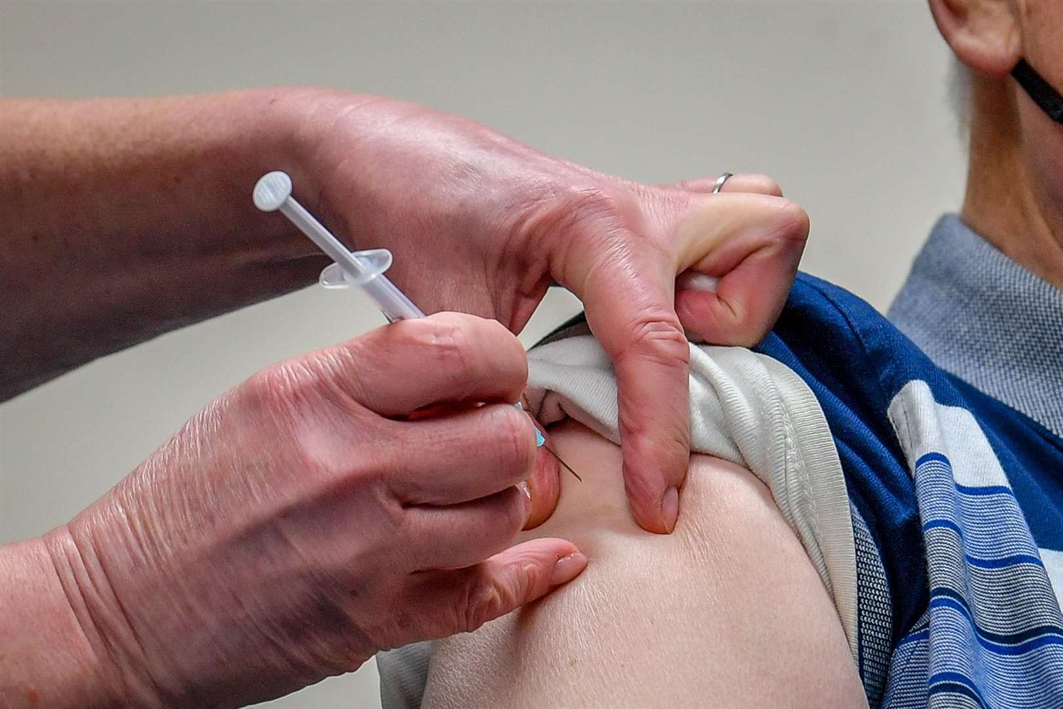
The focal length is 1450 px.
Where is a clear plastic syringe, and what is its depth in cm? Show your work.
Pixel: (351, 262)
Opposite edges: (258, 180), (581, 480)
Span in the image = sqrt((581 - 258)^2 + (480 - 180)^2) = 441 px
Real span: about 11.8 cm
Distance = focal length * real span / span in the image = 1450 * 11.8 / 441 = 38.8 cm
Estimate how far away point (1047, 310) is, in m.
0.57
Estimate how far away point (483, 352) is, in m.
0.40
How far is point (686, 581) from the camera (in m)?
0.44
